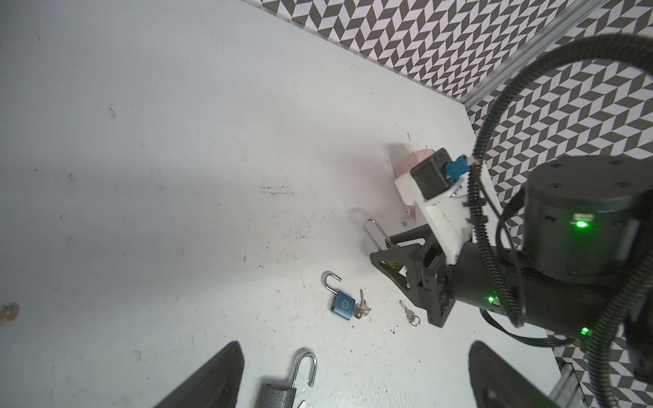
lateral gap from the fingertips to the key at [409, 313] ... 3.3 in to the right
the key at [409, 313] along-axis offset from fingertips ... 7.0 in
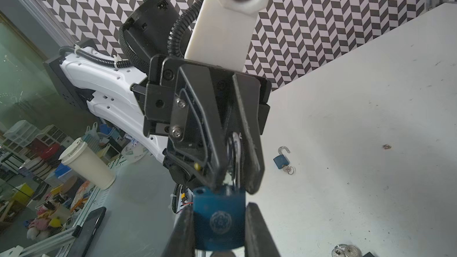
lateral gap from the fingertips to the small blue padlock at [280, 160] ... 5.6 in to the right
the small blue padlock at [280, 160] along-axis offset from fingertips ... 10.2 in
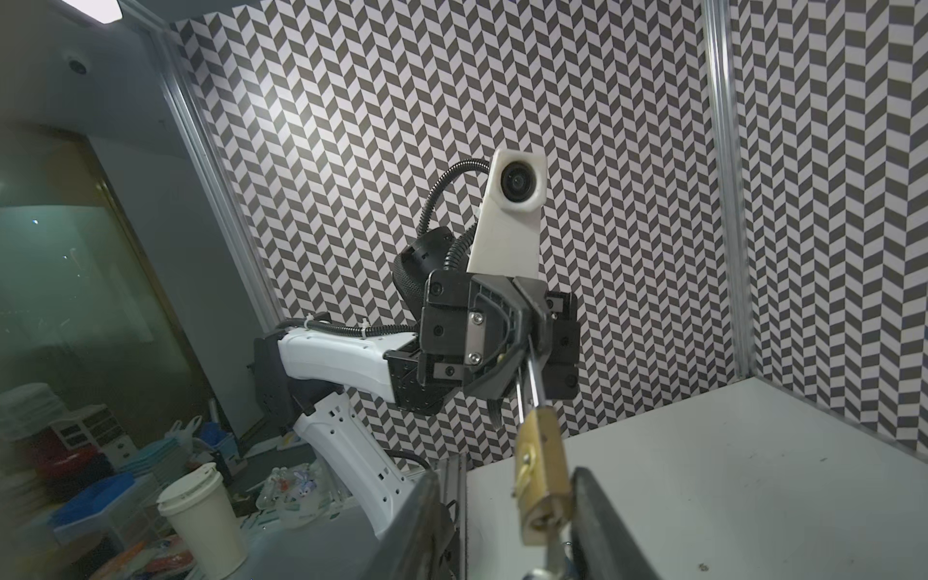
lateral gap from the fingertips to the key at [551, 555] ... 0.4 in to the right
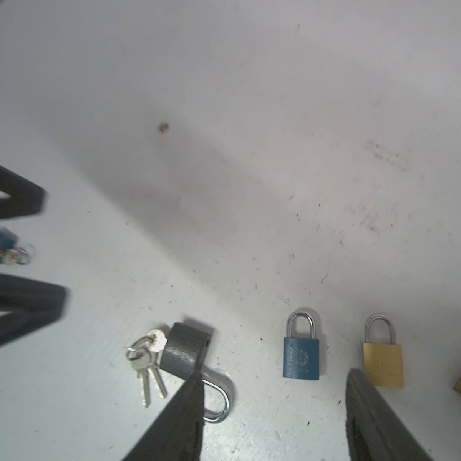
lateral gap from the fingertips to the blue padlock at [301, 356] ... 0.9 in to the right
